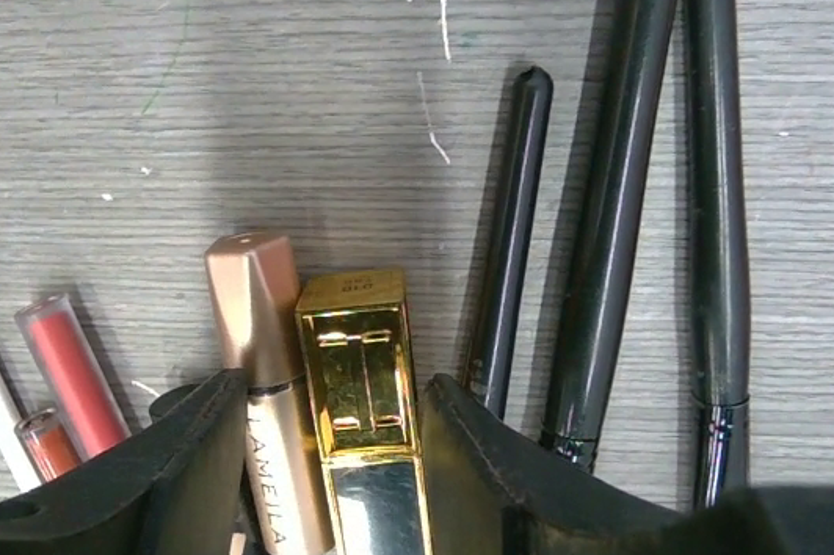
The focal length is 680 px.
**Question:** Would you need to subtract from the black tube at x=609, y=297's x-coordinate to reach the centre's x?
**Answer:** yes

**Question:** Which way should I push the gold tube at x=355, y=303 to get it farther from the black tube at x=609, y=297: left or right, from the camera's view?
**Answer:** left

